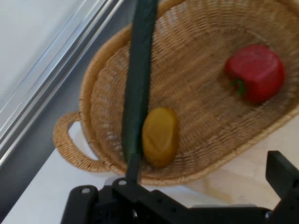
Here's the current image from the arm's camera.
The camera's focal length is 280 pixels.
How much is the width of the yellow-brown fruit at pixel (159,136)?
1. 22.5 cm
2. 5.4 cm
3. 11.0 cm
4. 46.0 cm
2
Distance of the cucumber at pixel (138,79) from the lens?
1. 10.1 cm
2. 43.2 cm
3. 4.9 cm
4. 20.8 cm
2
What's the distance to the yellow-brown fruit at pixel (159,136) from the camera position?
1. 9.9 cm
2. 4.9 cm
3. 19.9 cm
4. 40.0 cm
4
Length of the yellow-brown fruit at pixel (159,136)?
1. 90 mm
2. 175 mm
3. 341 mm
1
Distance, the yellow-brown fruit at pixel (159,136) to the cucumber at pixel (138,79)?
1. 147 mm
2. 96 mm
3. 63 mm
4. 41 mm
2
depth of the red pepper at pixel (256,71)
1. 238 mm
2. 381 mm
2
